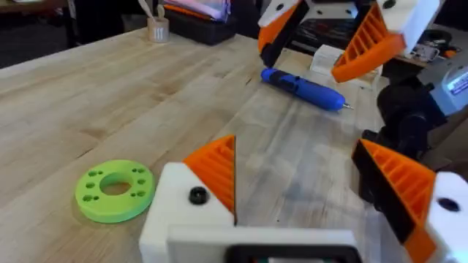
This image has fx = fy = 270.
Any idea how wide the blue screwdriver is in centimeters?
~3.8 cm
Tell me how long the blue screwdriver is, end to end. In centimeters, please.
~22.8 cm
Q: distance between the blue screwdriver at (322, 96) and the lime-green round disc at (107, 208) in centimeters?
~46.6 cm
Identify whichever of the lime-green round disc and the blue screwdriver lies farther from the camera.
the blue screwdriver
